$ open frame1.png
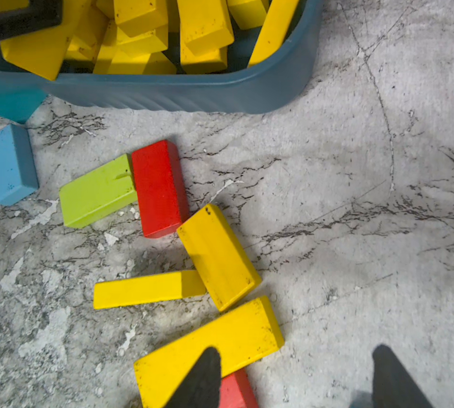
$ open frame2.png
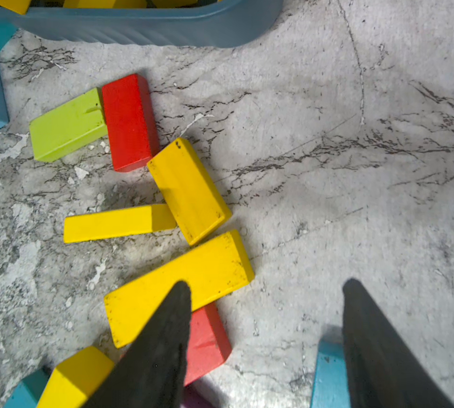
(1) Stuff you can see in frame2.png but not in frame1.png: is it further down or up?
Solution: Down
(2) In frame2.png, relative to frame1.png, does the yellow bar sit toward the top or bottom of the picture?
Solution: Top
